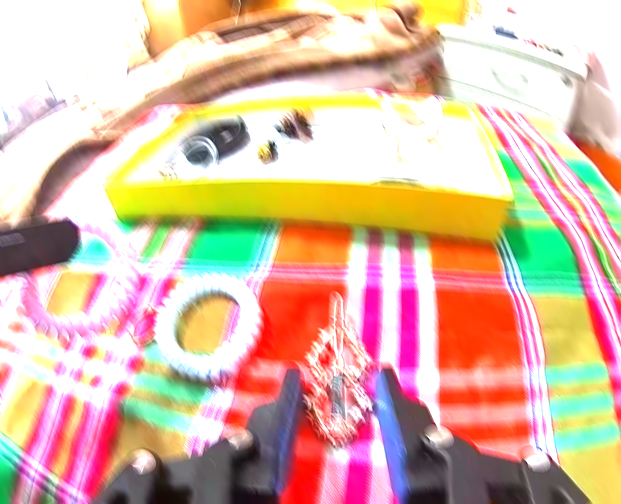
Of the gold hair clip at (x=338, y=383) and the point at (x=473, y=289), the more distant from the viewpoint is the point at (x=473, y=289).
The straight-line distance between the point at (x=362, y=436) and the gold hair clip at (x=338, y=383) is 2.2 cm.
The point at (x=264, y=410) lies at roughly 8.8 cm from the camera.
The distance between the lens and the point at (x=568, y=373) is 10.5 cm.
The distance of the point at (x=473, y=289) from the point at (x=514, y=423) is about 6.9 cm.
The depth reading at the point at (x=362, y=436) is 10.4 cm.
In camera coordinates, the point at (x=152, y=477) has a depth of 5.7 cm.
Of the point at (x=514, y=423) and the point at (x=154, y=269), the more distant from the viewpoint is the point at (x=154, y=269).
